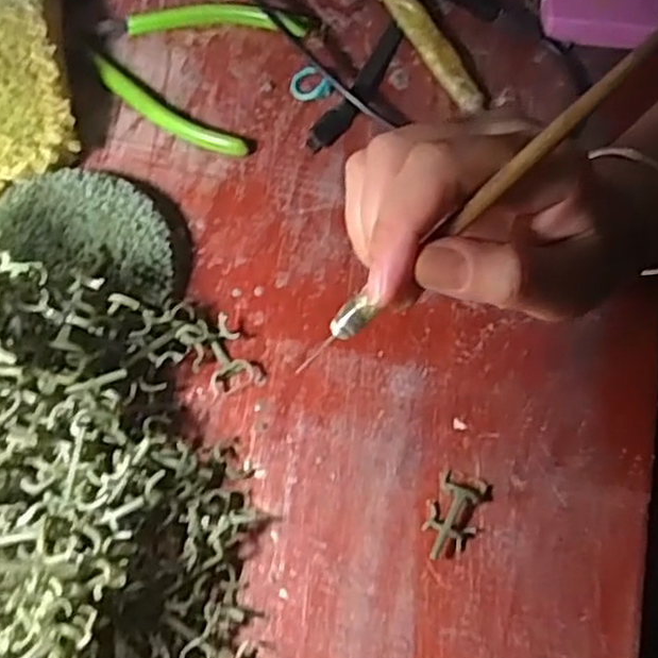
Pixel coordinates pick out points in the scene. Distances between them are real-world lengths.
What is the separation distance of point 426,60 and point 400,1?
37mm

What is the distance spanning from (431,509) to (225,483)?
9.6 cm

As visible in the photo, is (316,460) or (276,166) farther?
(276,166)

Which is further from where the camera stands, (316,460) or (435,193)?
(316,460)

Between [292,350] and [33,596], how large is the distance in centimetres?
15.8

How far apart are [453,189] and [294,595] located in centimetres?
20.2

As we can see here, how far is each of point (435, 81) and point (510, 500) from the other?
238 mm

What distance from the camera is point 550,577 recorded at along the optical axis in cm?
33.7

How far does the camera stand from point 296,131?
1.369ft

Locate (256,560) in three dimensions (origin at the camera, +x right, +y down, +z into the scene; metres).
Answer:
(-0.033, 0.105, 0.341)

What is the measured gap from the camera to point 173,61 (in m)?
0.43

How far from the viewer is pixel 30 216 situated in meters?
0.37

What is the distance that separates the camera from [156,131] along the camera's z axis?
41.6cm

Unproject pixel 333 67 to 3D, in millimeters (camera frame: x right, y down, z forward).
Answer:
(3, -151, 435)

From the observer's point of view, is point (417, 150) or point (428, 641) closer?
point (417, 150)

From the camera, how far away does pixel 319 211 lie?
0.40 metres

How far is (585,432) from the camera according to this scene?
35.9 cm

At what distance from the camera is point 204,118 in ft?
1.38

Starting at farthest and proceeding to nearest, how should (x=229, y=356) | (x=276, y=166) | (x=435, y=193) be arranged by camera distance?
(x=276, y=166) → (x=229, y=356) → (x=435, y=193)

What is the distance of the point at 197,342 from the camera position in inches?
14.28

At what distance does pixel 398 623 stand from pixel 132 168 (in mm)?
269

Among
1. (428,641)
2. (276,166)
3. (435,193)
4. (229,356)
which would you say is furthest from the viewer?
(276,166)

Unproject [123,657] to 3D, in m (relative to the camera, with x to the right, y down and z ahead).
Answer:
(-0.084, 0.135, 0.313)
